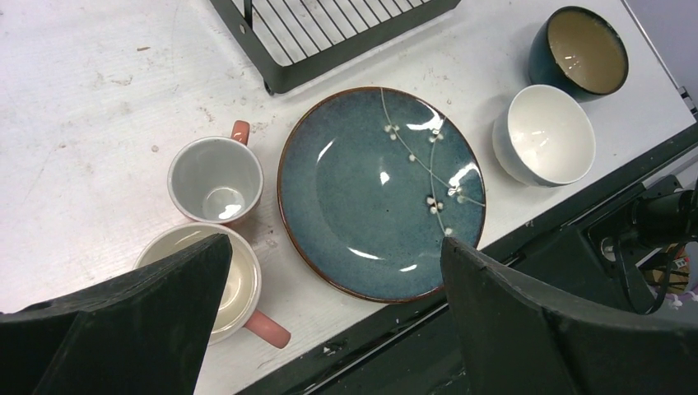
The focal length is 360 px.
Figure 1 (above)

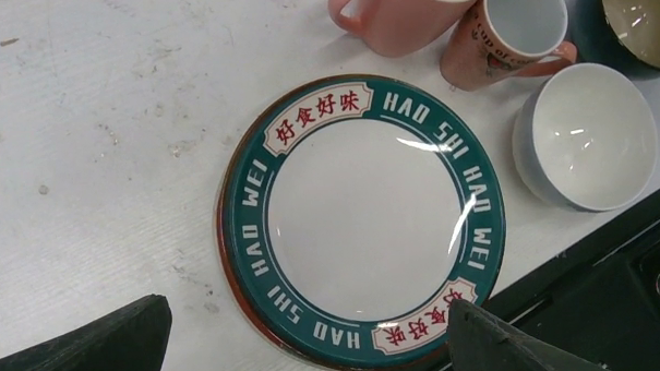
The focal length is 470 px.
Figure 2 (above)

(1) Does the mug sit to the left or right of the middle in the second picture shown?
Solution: right
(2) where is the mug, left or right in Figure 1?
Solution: left
